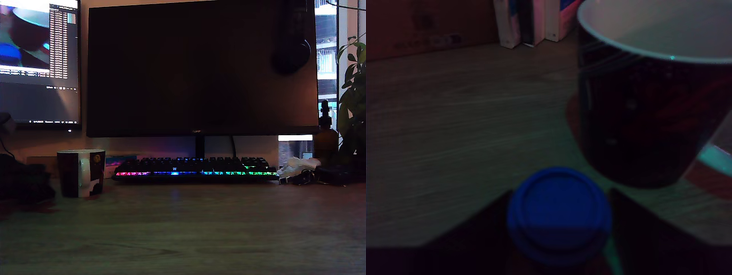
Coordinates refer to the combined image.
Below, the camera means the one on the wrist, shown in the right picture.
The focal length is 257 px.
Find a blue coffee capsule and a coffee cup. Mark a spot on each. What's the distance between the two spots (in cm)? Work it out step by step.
Blue coffee capsule: at (559, 210), depth ≈ 9.0 cm
Coffee cup: at (646, 114), depth ≈ 10.3 cm
Gap in the image plane ≈ 4.9 cm
Depth gap = 10.3 − 9.0 = 1.3 cm
Total distance = √(gap in the image plane² + depth gap²) = √(4.9² + 1.3²) = 5.1 cm
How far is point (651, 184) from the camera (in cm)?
13.8
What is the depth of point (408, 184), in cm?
14.6
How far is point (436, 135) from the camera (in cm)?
17.4
